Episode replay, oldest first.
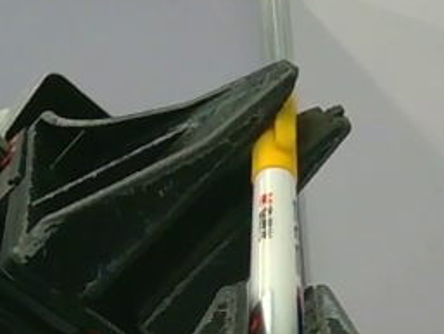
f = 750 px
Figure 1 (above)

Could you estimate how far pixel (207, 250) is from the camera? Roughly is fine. It's 20 centimeters away.
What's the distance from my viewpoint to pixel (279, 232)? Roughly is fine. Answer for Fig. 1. Approximately 15 centimeters.
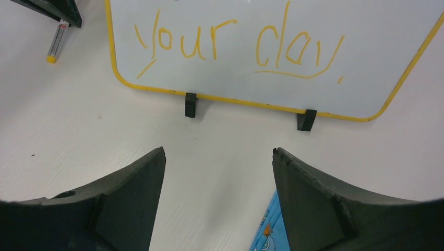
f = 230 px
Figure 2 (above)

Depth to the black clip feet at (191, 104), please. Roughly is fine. Roughly 28 centimeters from the viewpoint.
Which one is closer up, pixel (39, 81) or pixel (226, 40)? Looks like pixel (226, 40).
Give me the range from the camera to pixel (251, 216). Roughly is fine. 27 centimeters.
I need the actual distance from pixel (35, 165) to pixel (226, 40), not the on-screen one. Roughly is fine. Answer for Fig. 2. About 27 centimeters apart.
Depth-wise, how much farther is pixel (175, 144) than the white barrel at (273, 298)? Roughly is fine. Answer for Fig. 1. by 7 centimeters
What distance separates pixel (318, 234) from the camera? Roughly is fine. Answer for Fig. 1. Maybe 101 centimeters.
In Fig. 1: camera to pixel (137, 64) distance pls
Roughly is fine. About 95 centimeters from the camera.
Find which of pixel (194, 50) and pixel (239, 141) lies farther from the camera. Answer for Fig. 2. That would be pixel (239, 141).
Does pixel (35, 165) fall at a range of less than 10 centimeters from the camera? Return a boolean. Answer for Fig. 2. False
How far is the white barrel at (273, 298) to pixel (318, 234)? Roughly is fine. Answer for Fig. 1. About 89 centimeters apart.
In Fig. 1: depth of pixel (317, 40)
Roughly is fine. It's about 105 centimeters away.
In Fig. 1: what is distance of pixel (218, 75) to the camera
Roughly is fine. About 103 centimeters.
